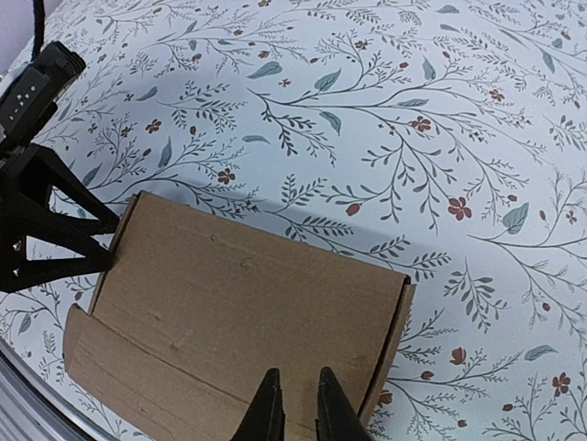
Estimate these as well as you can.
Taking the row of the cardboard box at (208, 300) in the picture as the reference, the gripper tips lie below it.
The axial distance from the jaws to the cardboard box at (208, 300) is 0.07 meters.
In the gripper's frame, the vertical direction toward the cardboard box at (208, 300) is down.
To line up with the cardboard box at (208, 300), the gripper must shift left.
